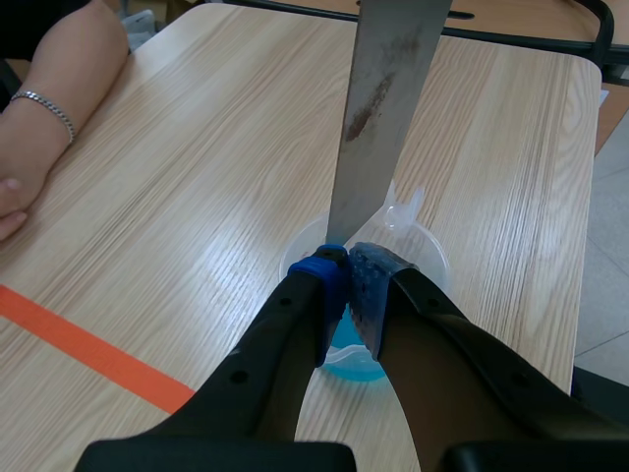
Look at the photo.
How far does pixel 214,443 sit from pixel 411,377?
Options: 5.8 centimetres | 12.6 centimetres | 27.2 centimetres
5.8 centimetres

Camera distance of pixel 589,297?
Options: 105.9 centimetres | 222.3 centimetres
105.9 centimetres

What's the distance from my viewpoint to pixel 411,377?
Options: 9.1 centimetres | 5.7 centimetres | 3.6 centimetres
9.1 centimetres

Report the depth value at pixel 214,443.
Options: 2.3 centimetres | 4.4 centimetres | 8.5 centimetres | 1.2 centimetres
4.4 centimetres

